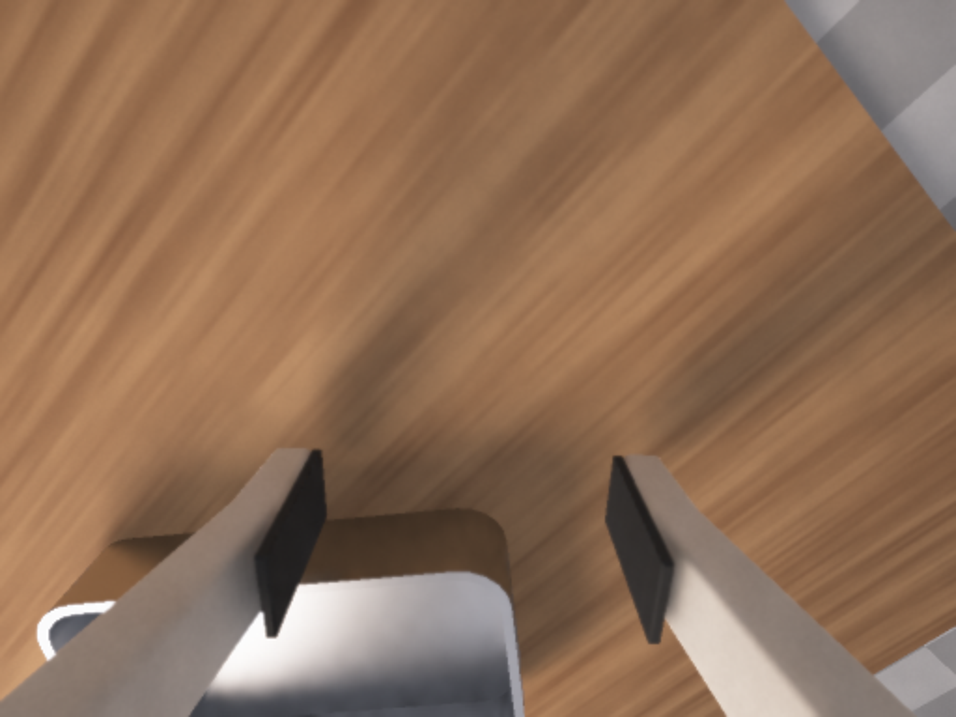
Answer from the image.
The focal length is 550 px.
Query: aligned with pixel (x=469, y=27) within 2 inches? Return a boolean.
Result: false
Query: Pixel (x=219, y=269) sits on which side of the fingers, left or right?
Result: It's left for pixel (x=219, y=269).
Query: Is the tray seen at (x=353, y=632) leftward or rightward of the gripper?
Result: Looks like left.
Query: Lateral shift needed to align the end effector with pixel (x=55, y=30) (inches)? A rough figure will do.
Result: Around 3 inches to the left.
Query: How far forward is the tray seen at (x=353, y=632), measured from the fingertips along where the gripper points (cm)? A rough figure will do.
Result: That'd be 1 centimeter.
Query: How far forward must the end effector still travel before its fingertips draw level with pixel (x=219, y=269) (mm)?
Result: Still 10 millimeters.
